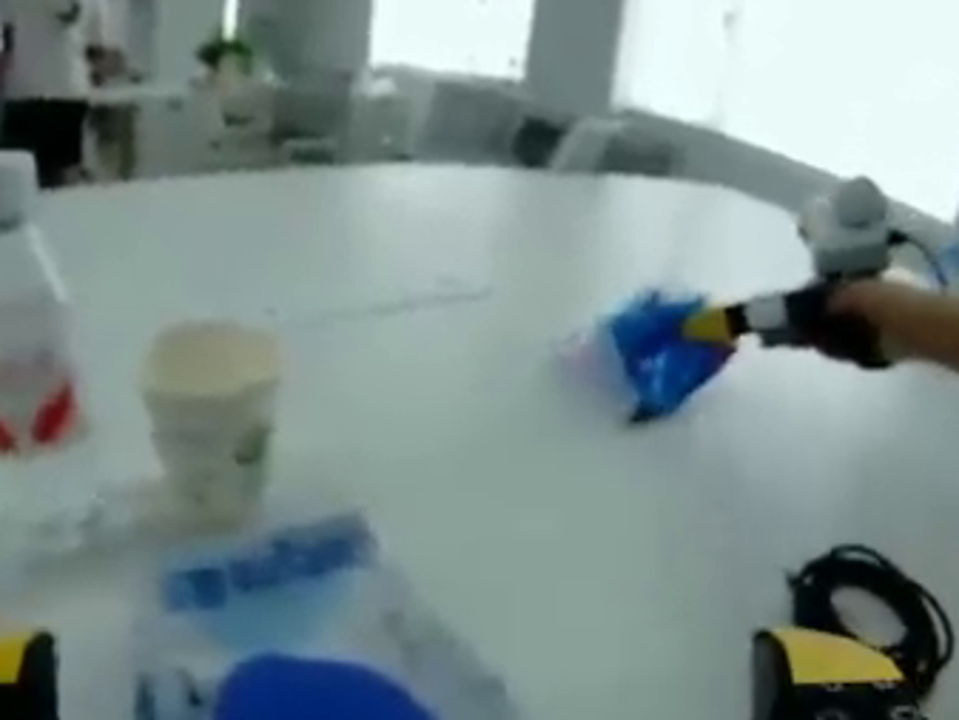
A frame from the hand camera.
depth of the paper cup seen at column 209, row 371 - 0.254 meters.
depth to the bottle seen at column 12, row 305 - 0.185 meters.
